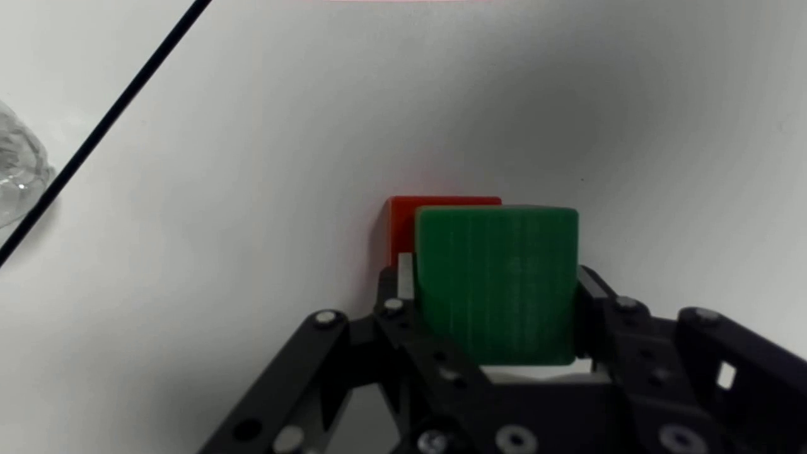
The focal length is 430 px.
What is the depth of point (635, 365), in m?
0.091
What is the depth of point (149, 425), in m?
0.239
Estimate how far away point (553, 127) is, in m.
0.241
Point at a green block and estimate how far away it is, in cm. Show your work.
Position in the image: (494, 251)
Edges: (417, 284), (575, 286)
Size in the image = sqrt((575 - 417)^2 + (286 - 284)^2) = 158 px
True size: about 5.0 cm
Distance from the camera = focal length * true size / size in the image = 430 * 5.0 / 158 = 13.6 cm
